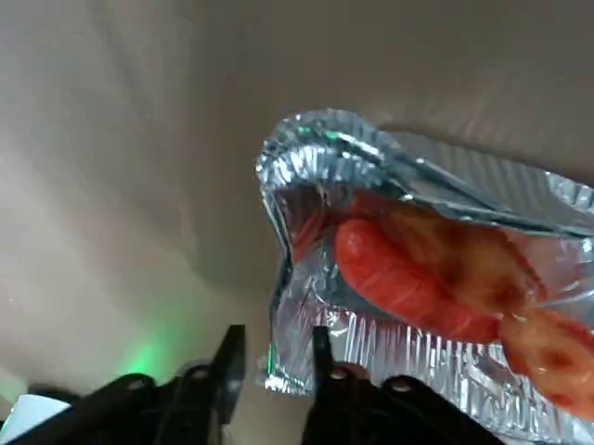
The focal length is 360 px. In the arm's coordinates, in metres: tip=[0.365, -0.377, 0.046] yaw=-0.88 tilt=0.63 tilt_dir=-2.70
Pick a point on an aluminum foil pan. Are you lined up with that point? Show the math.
Aluminum foil pan: at (320, 157)
Where the gripper would land if it went straight down: (280, 339)
Gap right in the image ≈ 0.014 m
Gap up in the image ≈ 0.089 m
Image right, in the arm's axes = (cos(yaw), sin(yaw)) = (cos(-0.88), sin(-0.88)) = (0.637, -0.771)
Image up, in the arm's axes = (-sin(yaw), cos(yaw)) = (0.771, 0.637)
Move = gap right × image right + gap up × image up = 0.014 × (0.637, -0.771) + 0.089 × (0.771, 0.637) = (0.078, 0.046) m
New position = tip + move = (0.365, -0.377) + (0.078, 0.046) = (0.443, -0.331) m
Length of the move = √(0.078² + 0.046²) = 0.091 m
Lined up (within 0.02 m)? 0.091 ≥ 0.02, so no
